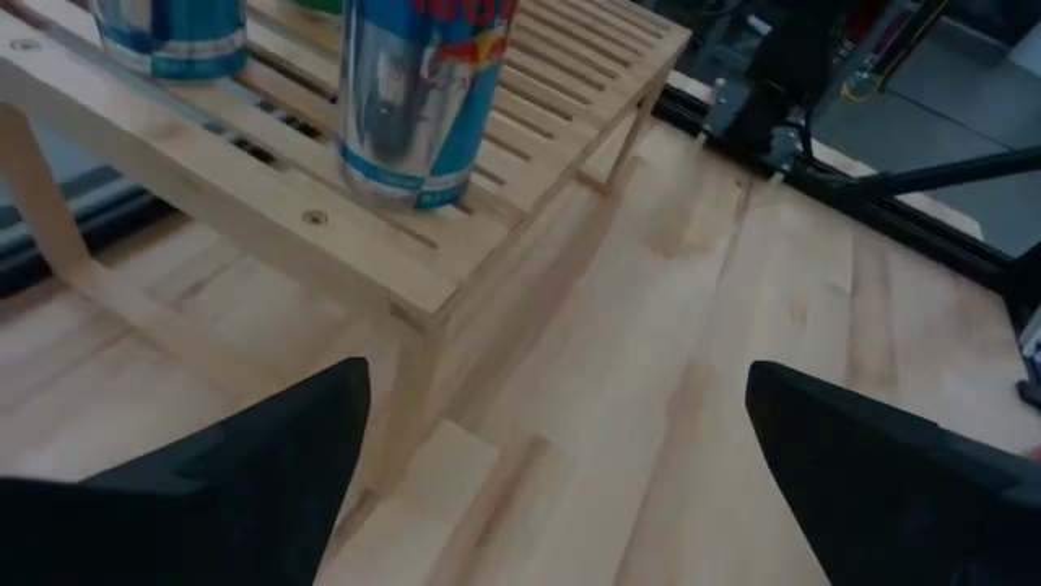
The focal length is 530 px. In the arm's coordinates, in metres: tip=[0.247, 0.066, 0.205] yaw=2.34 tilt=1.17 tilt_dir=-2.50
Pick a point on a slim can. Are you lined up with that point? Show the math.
Slim can: pixel (425, 46)
Going straight down, the gripper lands: below the picture
Gap right in the picture ≈ -0.047 m
Gap up in the picture ≈ 0.095 m
Picture right, in the arm's axes = (cos(yaw), sin(yaw)) = (cos(2.34), sin(2.34)) = (-0.696, 0.718)
Picture up, in the arm's axes = (-sin(yaw), cos(yaw)) = (-0.718, -0.696)
Move = gap right × picture right + gap up × picture up = -0.047 × (-0.696, 0.718) + 0.095 × (-0.718, -0.696) = (-0.035, -0.100) m
Target = tip + move = (0.247, 0.066) + (-0.035, -0.100) = (0.212, -0.034) m
Length of the move = √((-0.035)² + (-0.100)²) = 0.106 m
Lined up (within 0.02 m)? 0.106 ≥ 0.02, so no
